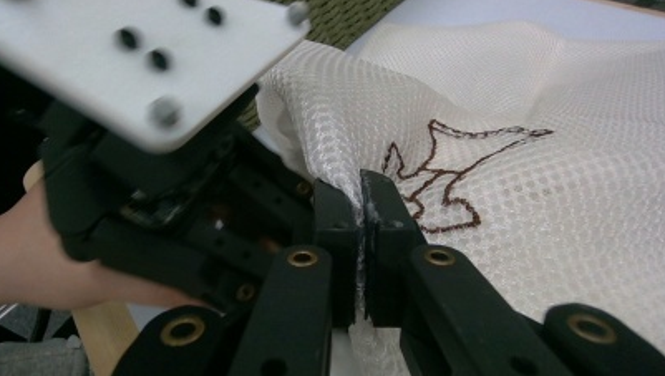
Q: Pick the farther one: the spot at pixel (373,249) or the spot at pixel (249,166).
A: the spot at pixel (249,166)
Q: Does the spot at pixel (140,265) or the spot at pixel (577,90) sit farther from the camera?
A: the spot at pixel (577,90)
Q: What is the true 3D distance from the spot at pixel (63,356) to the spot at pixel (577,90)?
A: 48.6cm
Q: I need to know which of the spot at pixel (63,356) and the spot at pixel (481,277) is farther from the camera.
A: the spot at pixel (63,356)
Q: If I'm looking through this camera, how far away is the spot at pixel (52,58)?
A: 6.3cm
